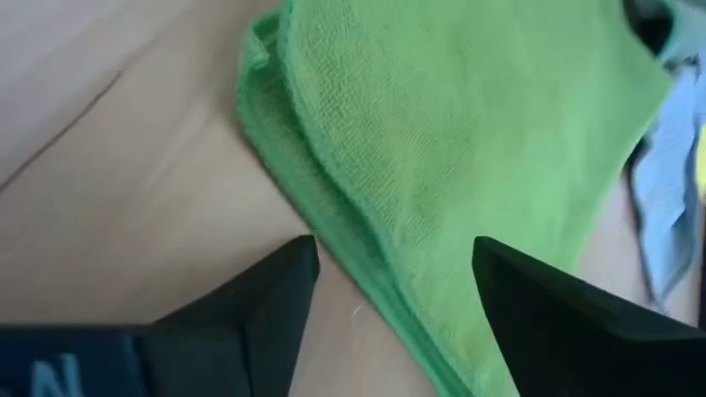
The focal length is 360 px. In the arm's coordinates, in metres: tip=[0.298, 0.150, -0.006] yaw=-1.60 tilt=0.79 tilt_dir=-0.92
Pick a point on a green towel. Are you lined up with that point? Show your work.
Green towel: pixel (447, 115)
Spot straight below the gripper: (386, 259)
Error right in the picture ≈ 0.032 m
Error up in the picture ≈ 0.053 m
Picture right, in the arm's axes = (cos(yaw), sin(yaw)) = (cos(-1.60), sin(-1.60)) = (-0.029, -1.000)
Picture up, in the arm's axes = (-sin(yaw), cos(yaw)) = (1.000, -0.029)
Move = error right · picture right + error up · picture up = 0.032 · (-0.029, -1.000) + 0.053 · (1.000, -0.029) = (0.052, -0.034) m
New position = tip + move = (0.298, 0.150) + (0.052, -0.034) = (0.350, 0.116) m
Length of the move = √(0.052² + (-0.034)²) = 0.062 m
Lined up (within 0.02 m)? 0.062 ≥ 0.02, so no
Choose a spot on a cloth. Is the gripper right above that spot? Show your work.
Cloth: pixel (665, 192)
Spot straight below the gripper: (386, 259)
Error right in the picture ≈ 0.350 m
Error up in the picture ≈ 0.047 m
Picture right, in the arm's axes = (cos(yaw), sin(yaw)) = (cos(-1.60), sin(-1.60)) = (-0.029, -1.000)
Picture up, in the arm's axes = (-sin(yaw), cos(yaw)) = (1.000, -0.029)
Move = error right · picture right + error up · picture up = 0.350 · (-0.029, -1.000) + 0.047 · (1.000, -0.029) = (0.037, -0.351) m
New position = tip + move = (0.298, 0.150) + (0.037, -0.351) = (0.335, -0.201) m
Length of the move = √(0.037² + (-0.351)²) = 0.353 m
Lined up (within 0.02 m)? 0.353 ≥ 0.02, so no
